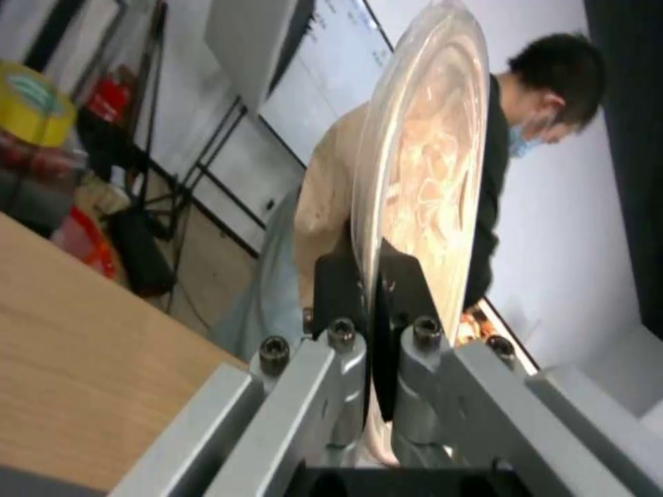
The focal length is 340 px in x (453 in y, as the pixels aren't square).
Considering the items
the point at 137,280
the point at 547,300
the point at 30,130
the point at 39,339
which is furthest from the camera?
the point at 547,300

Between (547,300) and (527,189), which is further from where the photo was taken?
(547,300)

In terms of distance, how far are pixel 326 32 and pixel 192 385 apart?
2.07m

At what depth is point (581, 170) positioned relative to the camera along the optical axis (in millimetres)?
3179

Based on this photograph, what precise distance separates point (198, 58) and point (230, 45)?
0.93m

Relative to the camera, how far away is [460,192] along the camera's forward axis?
0.19 meters

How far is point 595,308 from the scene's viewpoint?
4.06 metres

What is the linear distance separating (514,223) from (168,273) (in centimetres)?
301.4

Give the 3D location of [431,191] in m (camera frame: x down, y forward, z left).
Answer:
(-0.024, 0.182, -0.055)

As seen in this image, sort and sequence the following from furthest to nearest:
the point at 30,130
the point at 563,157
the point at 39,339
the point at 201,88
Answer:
the point at 563,157 → the point at 201,88 → the point at 30,130 → the point at 39,339

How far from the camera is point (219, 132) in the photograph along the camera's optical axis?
7.380ft

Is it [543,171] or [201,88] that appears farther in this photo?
[543,171]

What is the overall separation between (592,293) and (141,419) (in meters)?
4.90

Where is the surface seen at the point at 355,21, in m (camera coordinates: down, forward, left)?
(-1.118, 2.184, -0.164)

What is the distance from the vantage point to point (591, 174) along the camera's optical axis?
320.6 cm

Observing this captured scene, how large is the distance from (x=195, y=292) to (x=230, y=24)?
45.60 inches

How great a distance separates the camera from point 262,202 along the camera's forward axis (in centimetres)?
260.2

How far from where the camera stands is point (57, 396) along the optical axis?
1.133 feet

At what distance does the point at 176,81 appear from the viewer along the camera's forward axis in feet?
7.16

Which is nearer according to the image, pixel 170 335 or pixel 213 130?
pixel 170 335

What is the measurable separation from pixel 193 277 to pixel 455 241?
6.848 ft

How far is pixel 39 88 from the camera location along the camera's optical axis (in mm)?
698

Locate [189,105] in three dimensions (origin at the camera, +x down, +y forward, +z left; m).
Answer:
(-0.732, 2.254, 0.948)
